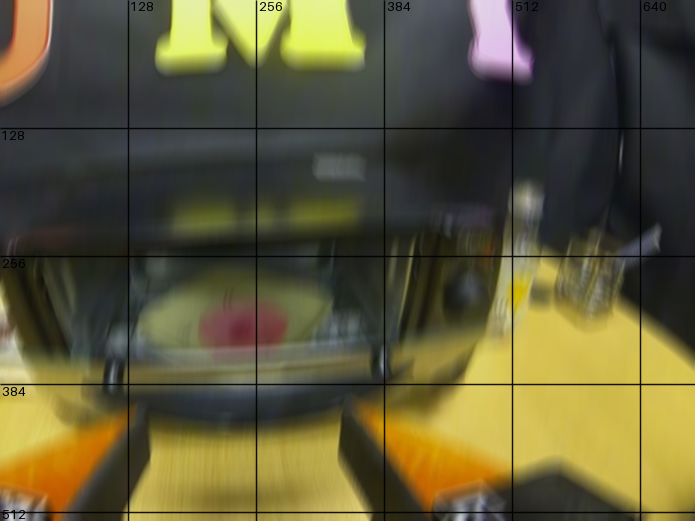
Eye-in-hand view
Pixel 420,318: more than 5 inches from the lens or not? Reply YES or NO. YES
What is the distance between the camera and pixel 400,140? ~26.4 inches
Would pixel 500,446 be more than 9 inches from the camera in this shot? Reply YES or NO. YES
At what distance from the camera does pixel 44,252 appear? ~7.3 inches
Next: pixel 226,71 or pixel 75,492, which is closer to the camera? Pixel 75,492
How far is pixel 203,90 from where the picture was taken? ~21.1 inches
